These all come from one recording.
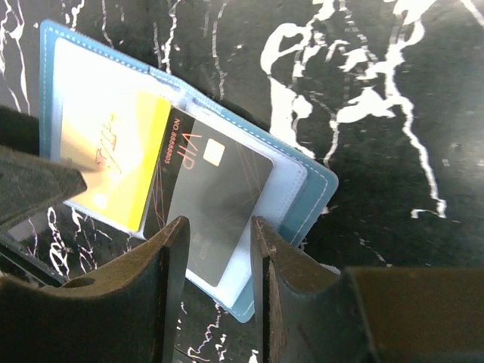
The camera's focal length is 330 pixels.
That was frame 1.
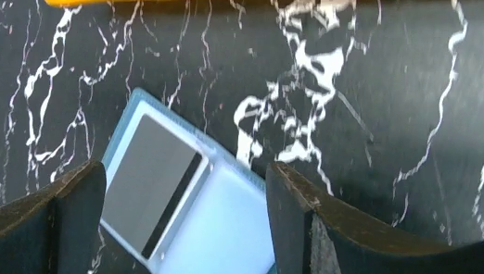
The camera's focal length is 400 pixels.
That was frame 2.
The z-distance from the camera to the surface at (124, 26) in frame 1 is 161 millimetres.
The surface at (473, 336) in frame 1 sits 30 millimetres from the camera.
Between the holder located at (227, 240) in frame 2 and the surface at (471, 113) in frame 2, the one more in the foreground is the surface at (471, 113) in frame 2.
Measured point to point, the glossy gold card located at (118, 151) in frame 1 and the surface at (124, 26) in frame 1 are 62 millimetres apart.
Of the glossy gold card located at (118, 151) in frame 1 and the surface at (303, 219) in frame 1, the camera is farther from the glossy gold card located at (118, 151) in frame 1.
